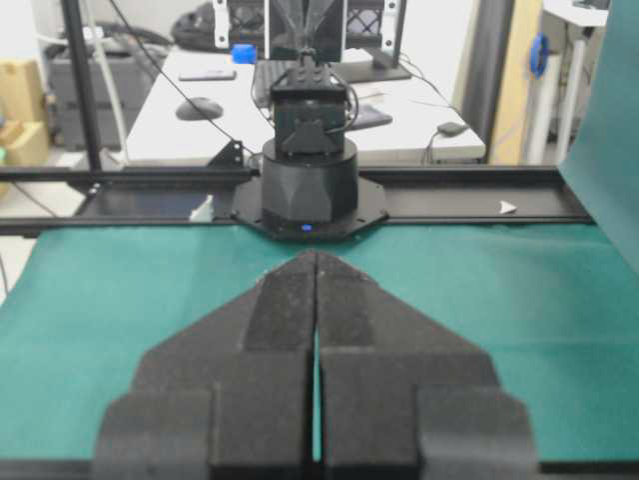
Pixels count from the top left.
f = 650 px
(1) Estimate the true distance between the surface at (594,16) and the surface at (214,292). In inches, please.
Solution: ~73.7 inches
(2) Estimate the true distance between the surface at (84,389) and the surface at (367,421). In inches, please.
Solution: ~20.7 inches
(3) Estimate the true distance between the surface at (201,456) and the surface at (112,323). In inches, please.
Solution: ~23.4 inches
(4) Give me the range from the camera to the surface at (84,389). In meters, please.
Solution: ~0.556 meters
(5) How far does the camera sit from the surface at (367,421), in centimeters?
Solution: ~8.2 centimeters
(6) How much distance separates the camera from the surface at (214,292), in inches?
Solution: ~27.1 inches
